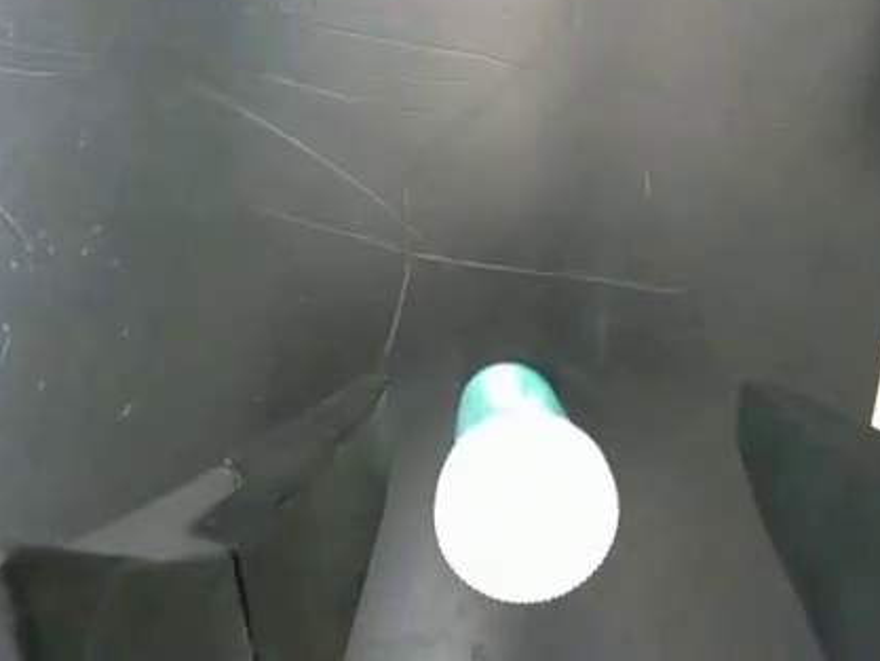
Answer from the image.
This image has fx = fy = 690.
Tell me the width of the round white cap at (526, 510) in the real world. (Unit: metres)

0.03 meters

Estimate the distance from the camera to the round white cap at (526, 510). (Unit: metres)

0.10 meters

